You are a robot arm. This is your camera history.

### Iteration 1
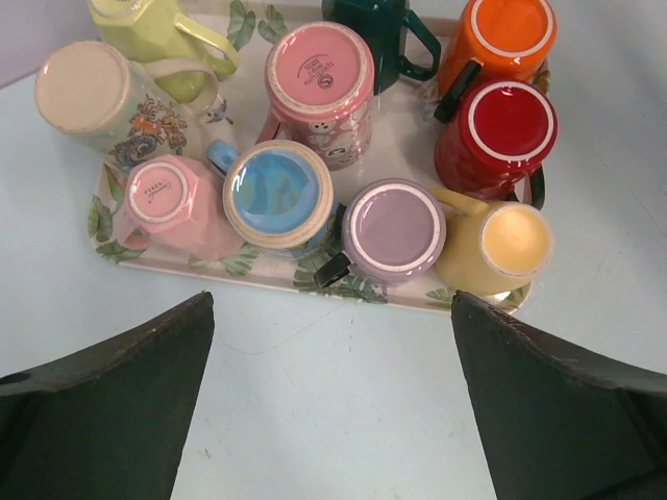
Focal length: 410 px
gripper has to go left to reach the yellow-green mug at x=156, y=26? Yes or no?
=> yes
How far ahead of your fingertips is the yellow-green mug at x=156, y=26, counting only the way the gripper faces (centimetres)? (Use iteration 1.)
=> ~29.5 centimetres

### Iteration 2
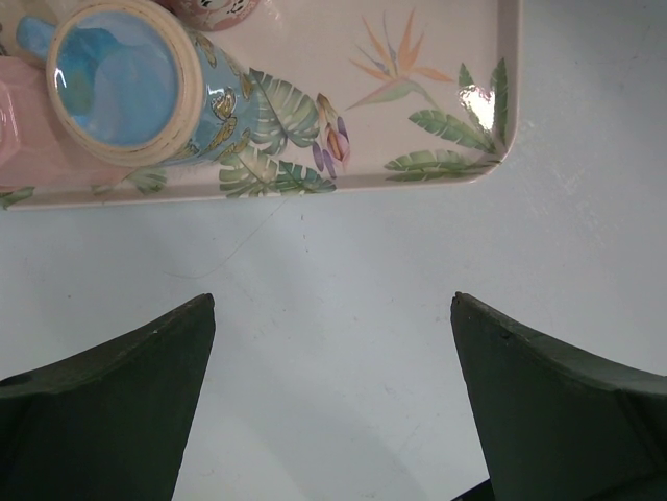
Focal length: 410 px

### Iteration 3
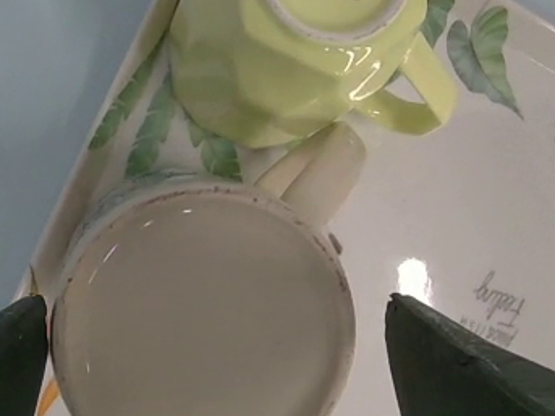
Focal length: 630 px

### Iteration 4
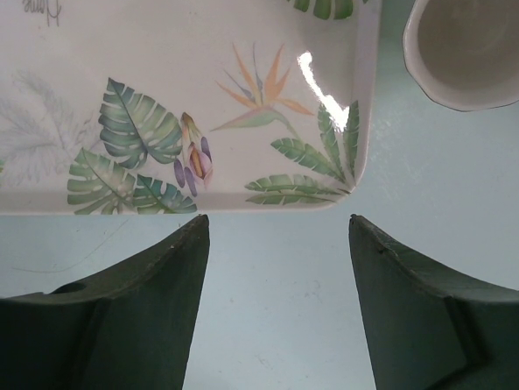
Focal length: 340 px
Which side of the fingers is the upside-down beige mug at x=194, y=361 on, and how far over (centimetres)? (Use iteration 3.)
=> 0.5 centimetres to the left
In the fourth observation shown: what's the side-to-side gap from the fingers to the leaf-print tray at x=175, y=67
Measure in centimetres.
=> 7.6 centimetres to the left
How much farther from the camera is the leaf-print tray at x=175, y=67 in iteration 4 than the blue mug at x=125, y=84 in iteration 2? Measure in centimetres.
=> 4.6 centimetres
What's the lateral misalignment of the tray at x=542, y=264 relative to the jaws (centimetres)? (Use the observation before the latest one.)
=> 16.2 centimetres to the right
